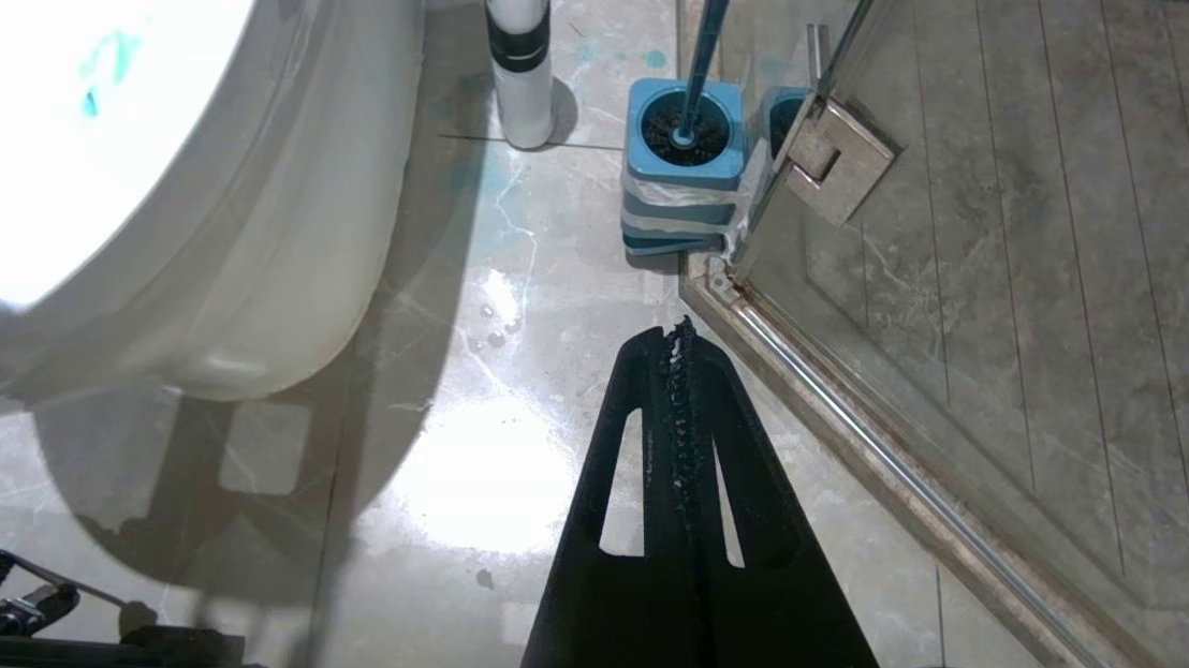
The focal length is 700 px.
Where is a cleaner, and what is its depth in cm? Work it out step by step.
Location: (516, 57)
Endpoints: (494, 74), (550, 73)
Apparent span = √((550 - 494)² + (74 - 73)²) = 56 px
Actual span ≈ 5.5 cm
Distance from the camera = focal length × actual span / apparent span = 700 × 5.5 / 56 = 68.8 cm
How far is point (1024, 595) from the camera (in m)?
0.624
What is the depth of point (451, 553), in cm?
65.4
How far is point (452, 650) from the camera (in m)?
0.631
